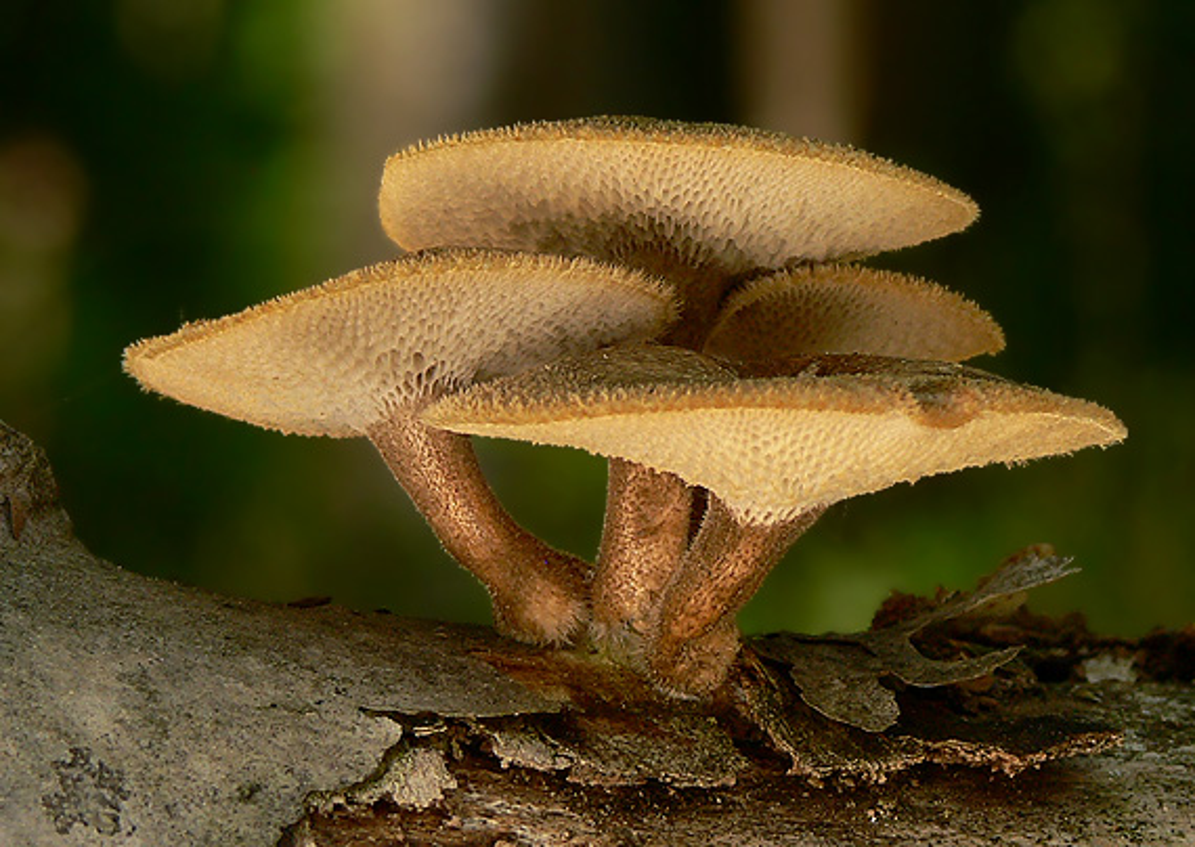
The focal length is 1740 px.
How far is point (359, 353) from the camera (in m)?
0.089
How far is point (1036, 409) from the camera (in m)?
0.077
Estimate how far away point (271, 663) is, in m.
0.082
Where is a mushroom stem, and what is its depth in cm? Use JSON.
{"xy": [644, 489], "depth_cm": 9.4}
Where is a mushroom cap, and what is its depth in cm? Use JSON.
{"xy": [776, 422], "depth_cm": 7.6}
